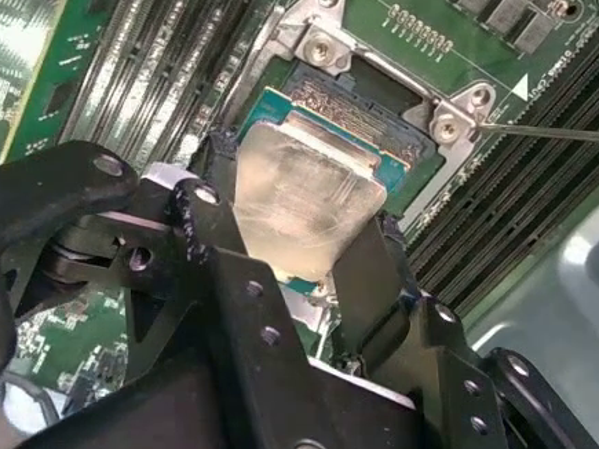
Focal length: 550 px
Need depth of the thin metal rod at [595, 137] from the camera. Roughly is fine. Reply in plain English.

The camera is 13 cm from the thin metal rod at [595, 137].

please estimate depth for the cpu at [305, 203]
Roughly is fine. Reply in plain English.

About 15 cm.

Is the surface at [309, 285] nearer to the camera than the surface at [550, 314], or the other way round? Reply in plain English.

The closer one is the surface at [309, 285].

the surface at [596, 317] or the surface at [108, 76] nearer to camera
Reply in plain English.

The nearer one is the surface at [108, 76].

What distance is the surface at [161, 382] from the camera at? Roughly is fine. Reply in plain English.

7 cm.

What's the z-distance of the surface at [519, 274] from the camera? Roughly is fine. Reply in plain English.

It's 21 cm away.

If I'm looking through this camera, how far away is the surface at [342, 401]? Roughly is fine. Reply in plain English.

Roughly 8 cm.

